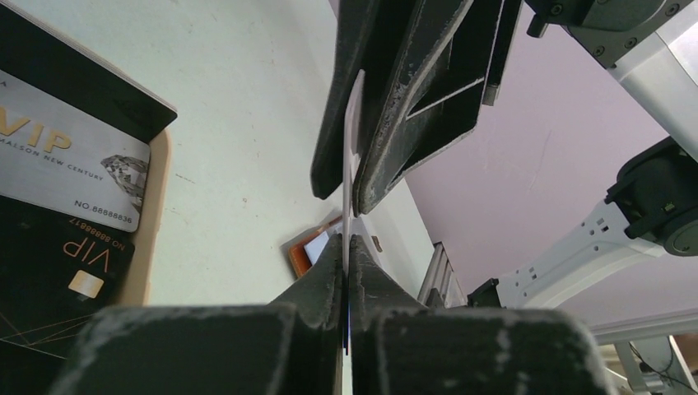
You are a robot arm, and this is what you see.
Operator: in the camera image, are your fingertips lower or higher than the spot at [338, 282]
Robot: Higher.
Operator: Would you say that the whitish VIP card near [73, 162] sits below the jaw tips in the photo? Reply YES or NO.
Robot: NO.
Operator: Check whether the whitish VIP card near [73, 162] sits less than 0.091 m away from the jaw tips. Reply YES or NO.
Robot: NO.
